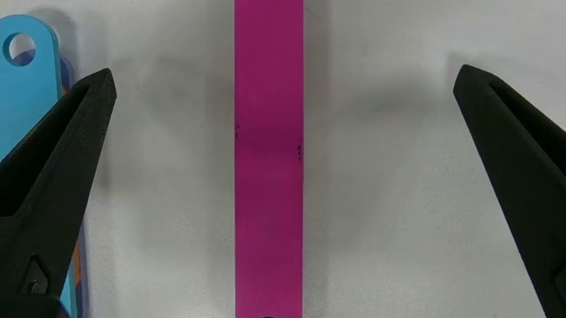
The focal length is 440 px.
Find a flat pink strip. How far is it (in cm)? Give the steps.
Position in the image: (267, 124)
Endpoints: (235, 121), (303, 121)
Size in pixels = 303 - 235 = 68 px
Actual size: about 1.9 cm
Depth = focal length * actual size / size in pixels = 440 * 1.9 / 68 = 12.3 cm
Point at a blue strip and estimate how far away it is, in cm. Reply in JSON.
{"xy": [20, 81], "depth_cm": 12.5}
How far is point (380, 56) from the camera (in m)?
0.13
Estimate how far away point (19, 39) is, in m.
0.13
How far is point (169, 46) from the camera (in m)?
0.14
